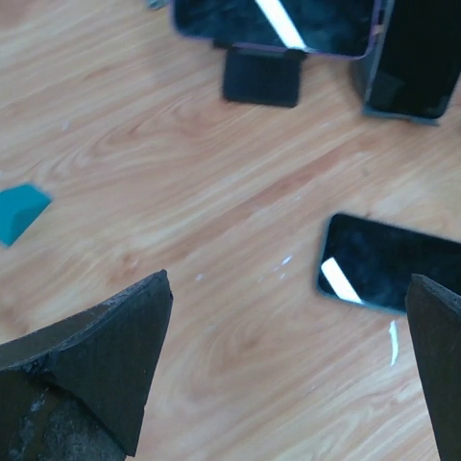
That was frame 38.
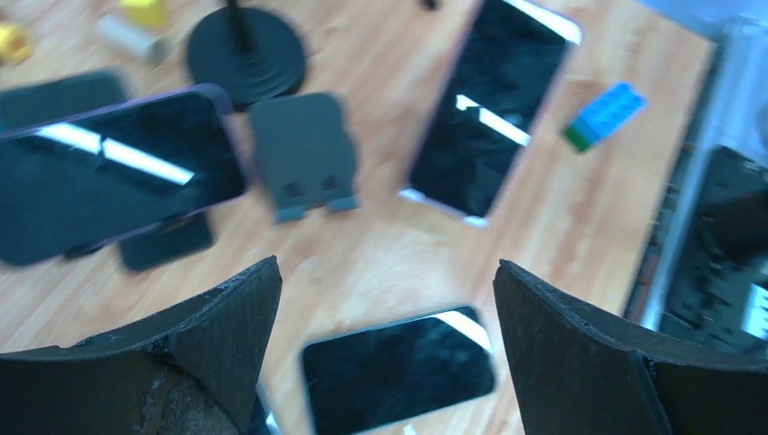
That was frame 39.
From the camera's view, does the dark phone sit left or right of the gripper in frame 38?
right
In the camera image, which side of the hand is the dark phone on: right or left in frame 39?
left
